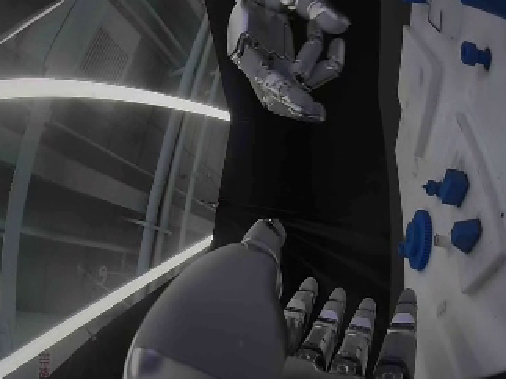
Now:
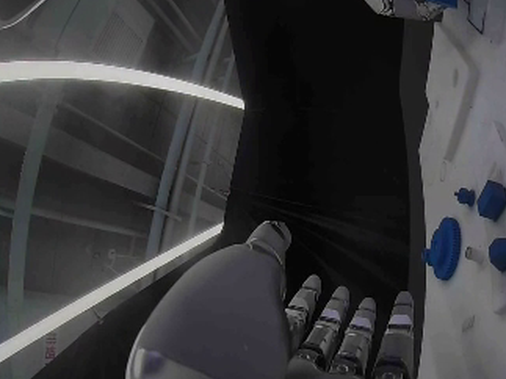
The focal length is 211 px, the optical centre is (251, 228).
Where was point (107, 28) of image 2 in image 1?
[94, 45]
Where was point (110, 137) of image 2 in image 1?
[98, 153]
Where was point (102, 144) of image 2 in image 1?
[91, 161]
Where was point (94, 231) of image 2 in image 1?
[85, 248]
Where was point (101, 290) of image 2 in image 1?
[93, 307]
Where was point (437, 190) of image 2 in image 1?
[411, 185]
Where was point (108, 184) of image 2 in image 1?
[98, 200]
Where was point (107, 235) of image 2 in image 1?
[97, 252]
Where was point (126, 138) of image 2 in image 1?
[114, 154]
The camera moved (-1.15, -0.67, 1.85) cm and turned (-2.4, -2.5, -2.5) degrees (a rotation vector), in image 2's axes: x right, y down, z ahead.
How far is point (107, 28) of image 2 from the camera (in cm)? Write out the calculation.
Match in image 1: (94, 45)
Lens distortion: too large to triangulate
Estimated depth ~ 159.0 cm
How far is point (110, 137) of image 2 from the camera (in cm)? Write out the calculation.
Match in image 1: (98, 153)
Lens distortion: too large to triangulate
Estimated depth ~ 184.8 cm
